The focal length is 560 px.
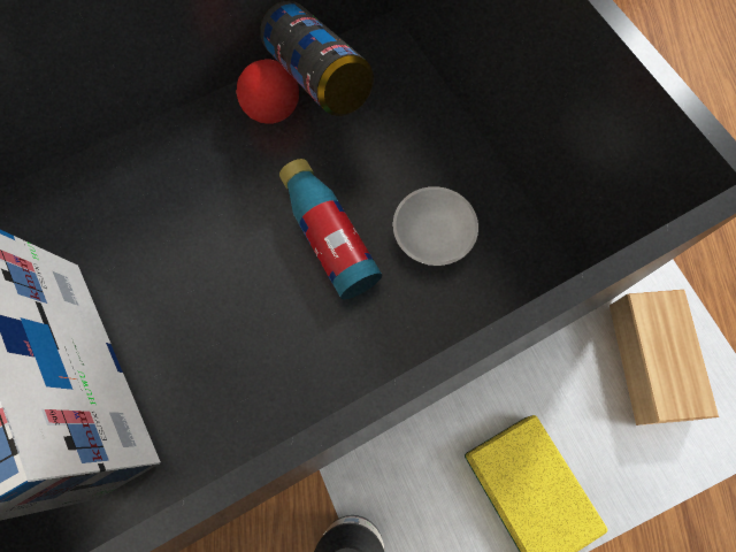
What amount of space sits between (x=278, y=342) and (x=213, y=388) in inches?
2.71

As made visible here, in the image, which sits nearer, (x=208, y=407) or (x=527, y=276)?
(x=208, y=407)

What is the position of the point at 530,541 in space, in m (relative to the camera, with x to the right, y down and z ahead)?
(0.126, 0.204, 0.432)

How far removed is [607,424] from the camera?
48.4cm

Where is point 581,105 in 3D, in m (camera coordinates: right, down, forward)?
(0.155, -0.124, 0.407)

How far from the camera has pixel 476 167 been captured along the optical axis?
559 millimetres

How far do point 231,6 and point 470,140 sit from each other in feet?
0.85

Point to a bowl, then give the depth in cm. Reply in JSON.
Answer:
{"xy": [435, 225], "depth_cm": 53.5}

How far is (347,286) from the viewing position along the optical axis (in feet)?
1.58

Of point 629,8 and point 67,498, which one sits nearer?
point 67,498

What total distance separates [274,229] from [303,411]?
17.4cm

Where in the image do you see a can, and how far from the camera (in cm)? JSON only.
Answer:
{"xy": [316, 58], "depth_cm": 46.0}

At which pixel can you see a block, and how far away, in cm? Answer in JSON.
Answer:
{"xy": [662, 358], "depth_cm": 46.1}

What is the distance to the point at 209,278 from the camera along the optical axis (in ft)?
1.72

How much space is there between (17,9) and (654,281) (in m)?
0.57

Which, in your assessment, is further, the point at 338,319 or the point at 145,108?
the point at 145,108

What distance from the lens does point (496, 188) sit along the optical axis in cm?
55.2

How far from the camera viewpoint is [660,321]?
0.47 meters

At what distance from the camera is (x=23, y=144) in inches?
20.53

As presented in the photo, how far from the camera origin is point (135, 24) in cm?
47.2

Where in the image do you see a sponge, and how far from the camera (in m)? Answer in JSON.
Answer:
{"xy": [535, 490], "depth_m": 0.444}
